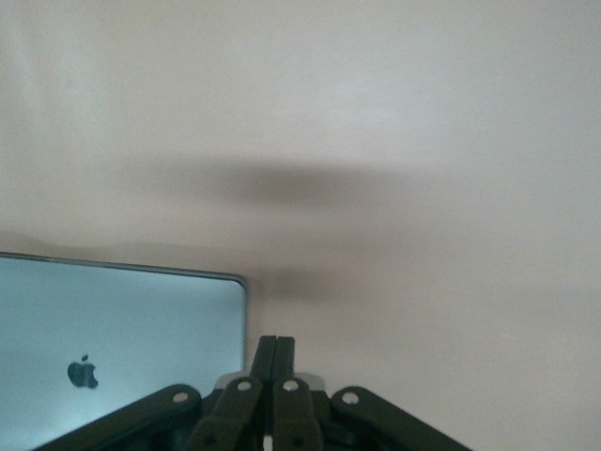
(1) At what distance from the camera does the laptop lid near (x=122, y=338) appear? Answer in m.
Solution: Approximately 0.319 m
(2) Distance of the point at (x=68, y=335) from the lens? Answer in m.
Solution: Approximately 0.322 m
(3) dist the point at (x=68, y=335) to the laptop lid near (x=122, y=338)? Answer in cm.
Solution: Approximately 5.1 cm
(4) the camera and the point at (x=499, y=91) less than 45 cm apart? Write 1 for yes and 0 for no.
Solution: 1
